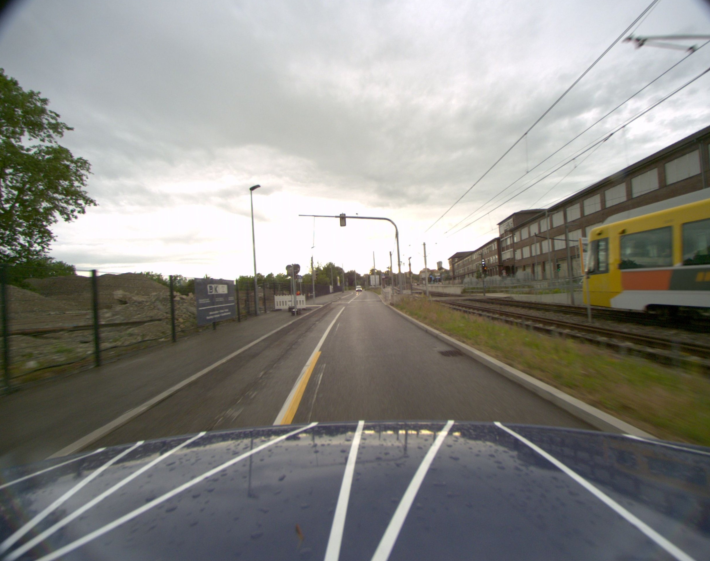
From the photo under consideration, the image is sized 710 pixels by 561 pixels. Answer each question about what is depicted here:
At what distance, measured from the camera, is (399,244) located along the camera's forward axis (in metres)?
19.5

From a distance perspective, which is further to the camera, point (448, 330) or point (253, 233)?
point (253, 233)

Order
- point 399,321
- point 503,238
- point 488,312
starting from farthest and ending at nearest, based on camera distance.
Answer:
1. point 503,238
2. point 488,312
3. point 399,321

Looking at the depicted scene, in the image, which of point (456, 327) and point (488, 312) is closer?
point (456, 327)

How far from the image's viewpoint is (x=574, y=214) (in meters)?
45.0

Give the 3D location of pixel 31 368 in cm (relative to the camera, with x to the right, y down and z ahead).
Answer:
(-604, 166, 506)

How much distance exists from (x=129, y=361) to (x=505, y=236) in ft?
275

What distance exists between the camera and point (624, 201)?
3554 centimetres

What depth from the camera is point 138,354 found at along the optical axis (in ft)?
24.4

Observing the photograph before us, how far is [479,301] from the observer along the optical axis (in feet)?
73.6

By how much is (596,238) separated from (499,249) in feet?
250

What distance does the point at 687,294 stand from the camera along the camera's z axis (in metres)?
6.85

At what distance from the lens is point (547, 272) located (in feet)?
177

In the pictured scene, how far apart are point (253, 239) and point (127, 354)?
34.7 feet

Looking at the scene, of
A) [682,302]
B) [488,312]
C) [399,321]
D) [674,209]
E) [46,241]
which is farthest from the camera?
[46,241]

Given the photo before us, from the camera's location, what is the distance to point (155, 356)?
716 centimetres

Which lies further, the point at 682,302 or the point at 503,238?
the point at 503,238

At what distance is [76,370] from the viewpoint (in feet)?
19.7

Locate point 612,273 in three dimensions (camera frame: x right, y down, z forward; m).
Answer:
(8.99, -0.22, 9.00)

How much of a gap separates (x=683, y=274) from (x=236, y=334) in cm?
1403

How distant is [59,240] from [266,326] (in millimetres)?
30226

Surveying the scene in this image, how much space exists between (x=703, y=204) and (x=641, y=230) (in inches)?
53.1

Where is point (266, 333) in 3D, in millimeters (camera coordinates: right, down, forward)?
(-3311, 1986, 9965)
